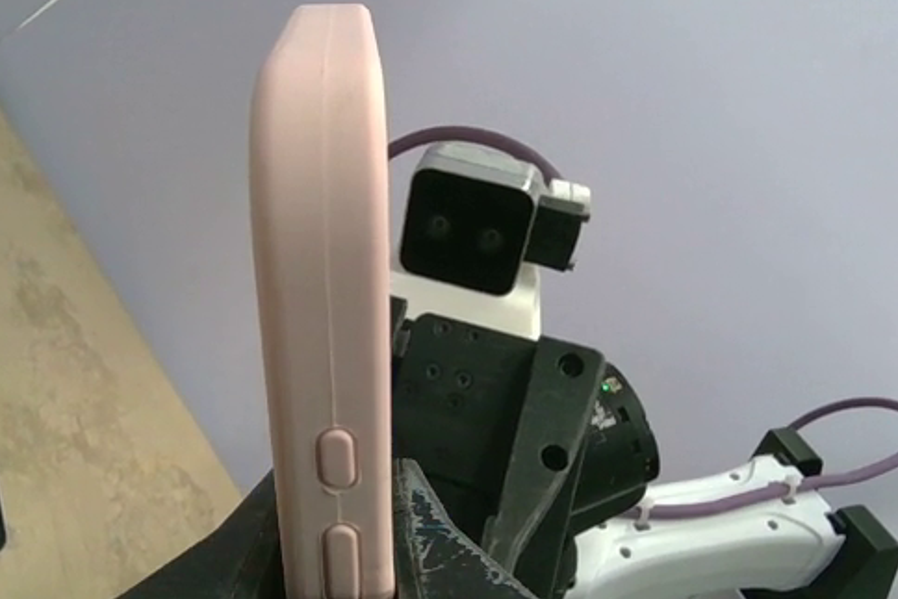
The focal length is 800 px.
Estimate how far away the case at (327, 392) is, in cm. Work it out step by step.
True size ≈ 1.2 cm
Opposite edges: (266, 393), (390, 391)
Size in the image = √((390 − 266)² + (393 − 391)²) = 124 px
Depth = focal length × true size / size in the image = 800 × 1.2 / 124 = 7.7 cm
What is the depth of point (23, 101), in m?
0.858
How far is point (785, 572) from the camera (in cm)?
43.1
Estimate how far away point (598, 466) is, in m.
0.314
